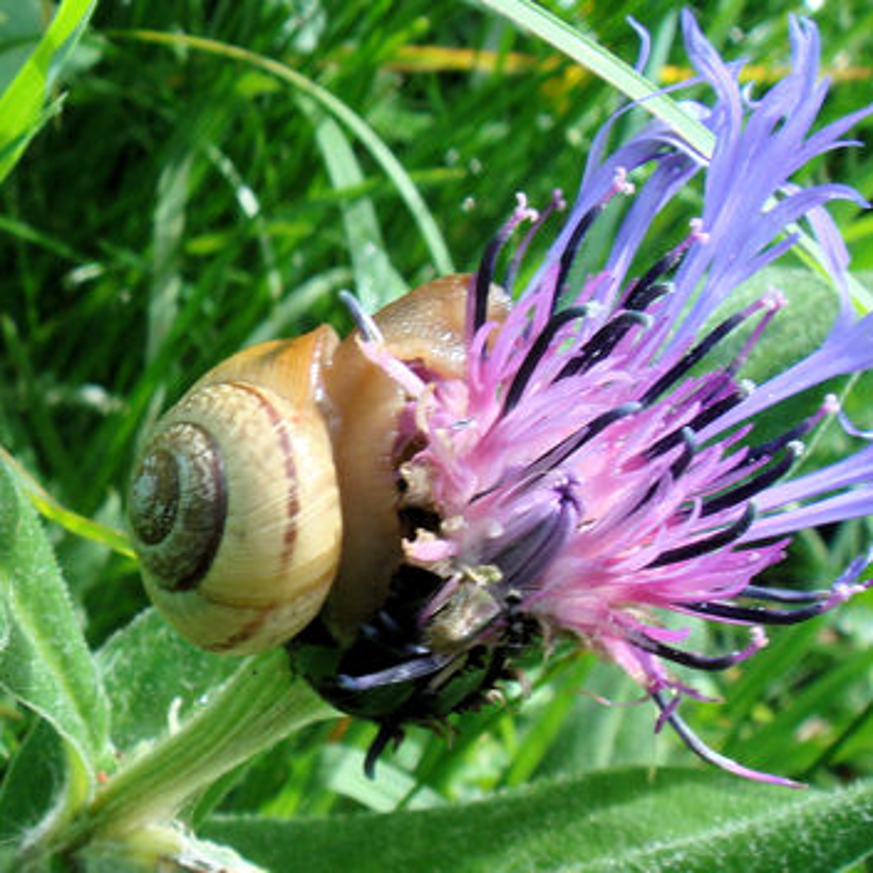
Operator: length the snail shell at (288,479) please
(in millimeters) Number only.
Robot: 23
